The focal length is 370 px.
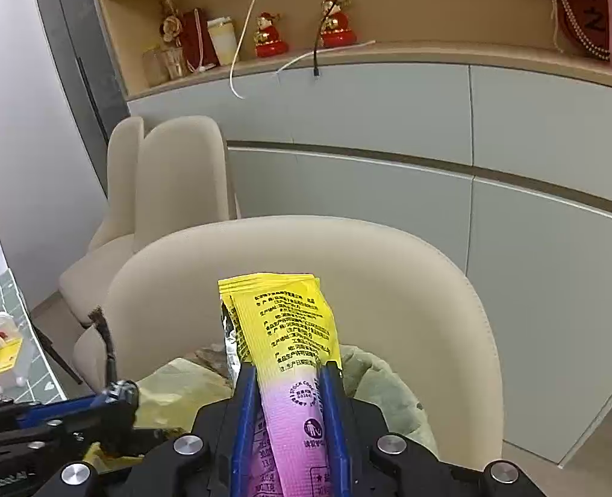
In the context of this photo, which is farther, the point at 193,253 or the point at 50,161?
the point at 50,161

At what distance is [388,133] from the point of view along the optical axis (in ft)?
2.18

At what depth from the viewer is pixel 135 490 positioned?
54 millimetres

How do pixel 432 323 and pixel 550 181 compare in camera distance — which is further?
pixel 550 181

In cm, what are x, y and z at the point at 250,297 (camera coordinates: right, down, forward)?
(-1.9, 1.7, 12.9)

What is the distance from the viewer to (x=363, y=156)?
741mm

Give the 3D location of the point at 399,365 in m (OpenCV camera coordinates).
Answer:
(0.070, 0.086, 0.260)

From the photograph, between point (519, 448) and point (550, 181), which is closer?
point (550, 181)

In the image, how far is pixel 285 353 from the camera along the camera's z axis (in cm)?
11.2

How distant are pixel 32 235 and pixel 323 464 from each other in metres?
2.33

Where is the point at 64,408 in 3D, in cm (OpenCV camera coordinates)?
(-13.4, 8.6, 16.1)

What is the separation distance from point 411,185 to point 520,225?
219 mm

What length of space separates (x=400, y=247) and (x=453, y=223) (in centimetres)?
45.8

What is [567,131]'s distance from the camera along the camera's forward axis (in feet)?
1.44

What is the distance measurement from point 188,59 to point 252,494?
4.642 ft

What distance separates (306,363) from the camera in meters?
0.11

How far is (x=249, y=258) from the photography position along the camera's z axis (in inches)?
11.52

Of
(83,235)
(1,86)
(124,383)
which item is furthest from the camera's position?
(83,235)

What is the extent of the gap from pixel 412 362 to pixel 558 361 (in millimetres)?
616

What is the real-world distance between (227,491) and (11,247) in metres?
2.33

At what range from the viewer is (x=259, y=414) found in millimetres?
96

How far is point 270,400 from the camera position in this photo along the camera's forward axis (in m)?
0.10

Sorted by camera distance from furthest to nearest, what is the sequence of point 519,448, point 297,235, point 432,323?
point 519,448, point 297,235, point 432,323
